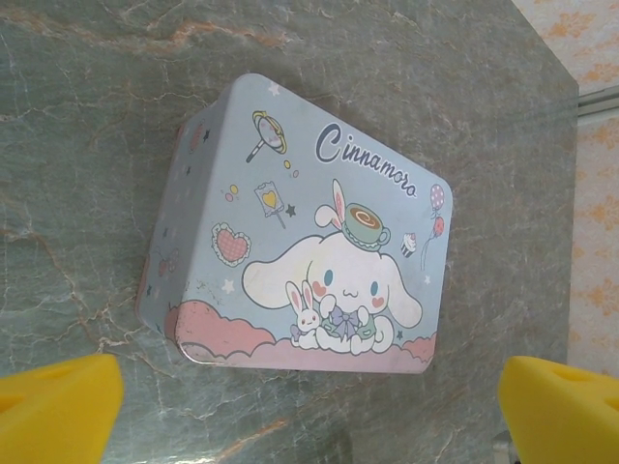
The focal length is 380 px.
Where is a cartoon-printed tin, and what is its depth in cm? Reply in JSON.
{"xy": [297, 253], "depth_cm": 18.2}
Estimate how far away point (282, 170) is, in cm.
17.7
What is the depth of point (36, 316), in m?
0.180
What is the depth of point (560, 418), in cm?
7.3
